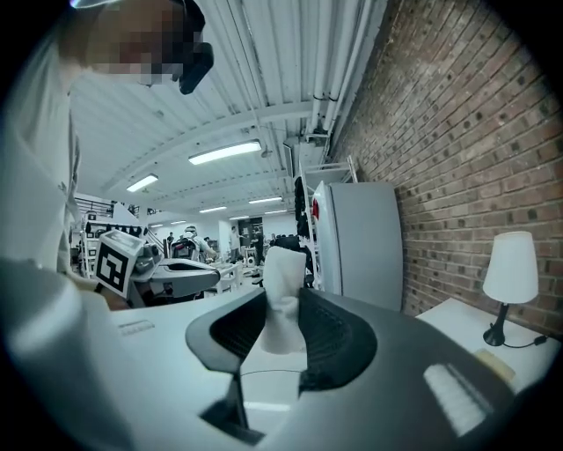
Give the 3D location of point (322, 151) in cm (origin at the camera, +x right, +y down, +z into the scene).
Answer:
(67.1, -122.5, 206.9)

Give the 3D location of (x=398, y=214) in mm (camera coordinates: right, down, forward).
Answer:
(815, -64, 764)

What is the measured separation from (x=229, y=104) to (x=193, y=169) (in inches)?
77.44

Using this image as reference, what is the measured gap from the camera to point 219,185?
348.7 cm

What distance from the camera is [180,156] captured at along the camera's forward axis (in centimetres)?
208.5

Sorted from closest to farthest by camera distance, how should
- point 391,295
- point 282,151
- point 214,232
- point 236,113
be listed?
point 391,295, point 236,113, point 282,151, point 214,232

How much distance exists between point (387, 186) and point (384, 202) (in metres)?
0.123

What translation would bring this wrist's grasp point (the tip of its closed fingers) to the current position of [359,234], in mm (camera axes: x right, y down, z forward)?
(492, 18, 672)

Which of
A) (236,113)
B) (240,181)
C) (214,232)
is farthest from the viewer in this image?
(214,232)

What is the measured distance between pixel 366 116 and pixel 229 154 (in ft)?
6.055

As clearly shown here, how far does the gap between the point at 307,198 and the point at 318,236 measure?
1.381ft

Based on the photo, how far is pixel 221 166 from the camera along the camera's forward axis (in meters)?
2.807

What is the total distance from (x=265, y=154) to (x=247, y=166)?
1.196m

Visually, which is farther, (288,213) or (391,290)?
(288,213)

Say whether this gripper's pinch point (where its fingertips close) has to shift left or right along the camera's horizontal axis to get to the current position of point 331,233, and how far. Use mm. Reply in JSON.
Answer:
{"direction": "right", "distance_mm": 302}

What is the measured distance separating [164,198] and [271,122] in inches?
167.85

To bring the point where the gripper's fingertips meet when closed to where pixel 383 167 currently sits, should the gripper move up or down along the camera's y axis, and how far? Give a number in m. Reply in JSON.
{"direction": "up", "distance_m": 0.523}

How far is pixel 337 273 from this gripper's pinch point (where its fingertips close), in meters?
0.800

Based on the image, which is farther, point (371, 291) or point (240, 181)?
point (240, 181)

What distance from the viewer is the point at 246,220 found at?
432.0 cm

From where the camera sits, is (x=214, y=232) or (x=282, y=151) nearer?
(x=282, y=151)

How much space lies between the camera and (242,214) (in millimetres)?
4186

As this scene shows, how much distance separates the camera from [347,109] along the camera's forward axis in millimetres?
1194

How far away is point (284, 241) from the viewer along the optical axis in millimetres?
1731

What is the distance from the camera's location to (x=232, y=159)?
261.6 centimetres

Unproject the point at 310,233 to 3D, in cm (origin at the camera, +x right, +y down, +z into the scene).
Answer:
(27.9, 10.3, 131.5)

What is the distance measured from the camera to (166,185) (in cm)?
297.9
